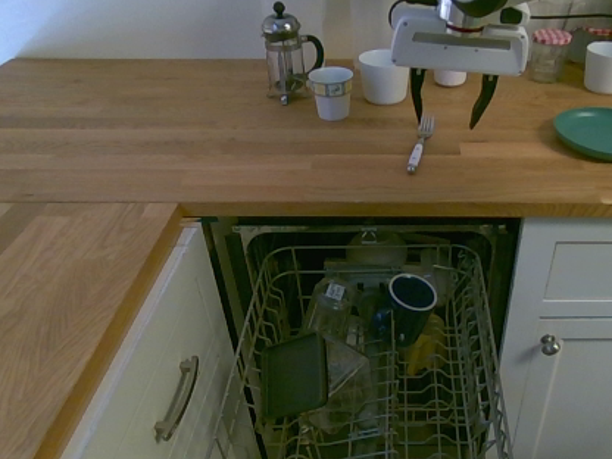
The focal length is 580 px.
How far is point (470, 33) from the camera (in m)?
0.81
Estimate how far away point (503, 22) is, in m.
0.80
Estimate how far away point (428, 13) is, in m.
0.82
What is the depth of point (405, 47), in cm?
84.2
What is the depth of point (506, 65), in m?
0.85
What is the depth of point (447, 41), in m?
0.84
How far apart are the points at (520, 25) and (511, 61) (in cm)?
5.8
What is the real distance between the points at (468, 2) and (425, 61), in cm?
20.1
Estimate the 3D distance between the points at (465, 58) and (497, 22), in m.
0.07
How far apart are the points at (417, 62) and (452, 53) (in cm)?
5.3
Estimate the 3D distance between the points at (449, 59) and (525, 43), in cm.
11.0
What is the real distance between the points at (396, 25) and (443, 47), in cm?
7.4
